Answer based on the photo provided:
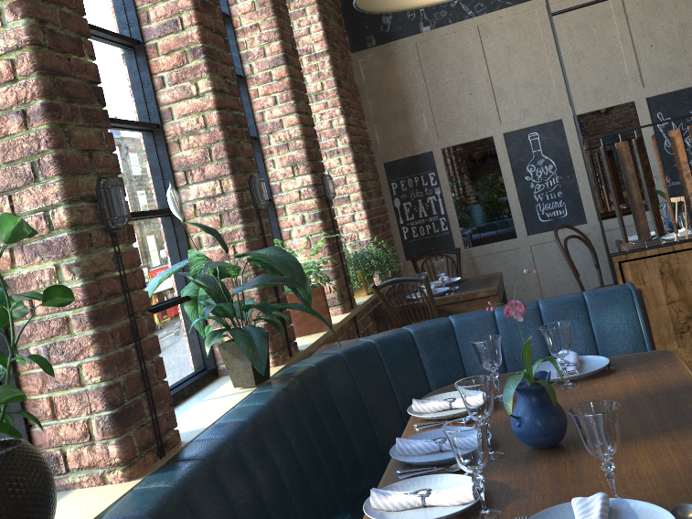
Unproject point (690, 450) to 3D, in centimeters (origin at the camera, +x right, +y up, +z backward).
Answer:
(74, -41, -188)

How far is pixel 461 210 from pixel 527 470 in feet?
14.0

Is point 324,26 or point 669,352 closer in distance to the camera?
point 669,352

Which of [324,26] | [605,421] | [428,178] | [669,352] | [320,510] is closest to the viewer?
[605,421]

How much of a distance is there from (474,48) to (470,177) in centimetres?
95

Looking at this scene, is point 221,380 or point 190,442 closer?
point 190,442

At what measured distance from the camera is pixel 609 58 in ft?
19.0

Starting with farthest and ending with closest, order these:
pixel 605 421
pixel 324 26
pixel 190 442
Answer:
pixel 324 26
pixel 190 442
pixel 605 421

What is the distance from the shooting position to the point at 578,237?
5.79 metres

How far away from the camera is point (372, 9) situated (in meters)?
2.23

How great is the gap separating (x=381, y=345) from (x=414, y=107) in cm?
324

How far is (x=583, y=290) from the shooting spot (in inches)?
220

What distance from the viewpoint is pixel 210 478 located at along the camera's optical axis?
1.97 m

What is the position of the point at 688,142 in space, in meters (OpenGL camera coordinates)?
(2.32, 0.81, -5.75)

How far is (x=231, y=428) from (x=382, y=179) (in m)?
4.14

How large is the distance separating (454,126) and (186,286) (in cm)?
354

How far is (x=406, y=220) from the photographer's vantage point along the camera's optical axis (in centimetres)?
621

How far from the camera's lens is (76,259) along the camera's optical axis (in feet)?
6.28

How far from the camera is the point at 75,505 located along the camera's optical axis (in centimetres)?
183

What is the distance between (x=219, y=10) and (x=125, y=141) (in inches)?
31.6

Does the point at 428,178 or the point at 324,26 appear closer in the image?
the point at 324,26

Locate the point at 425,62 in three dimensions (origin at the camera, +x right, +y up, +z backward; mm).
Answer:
(590, 1477, -6053)

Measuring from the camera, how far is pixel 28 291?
194 cm
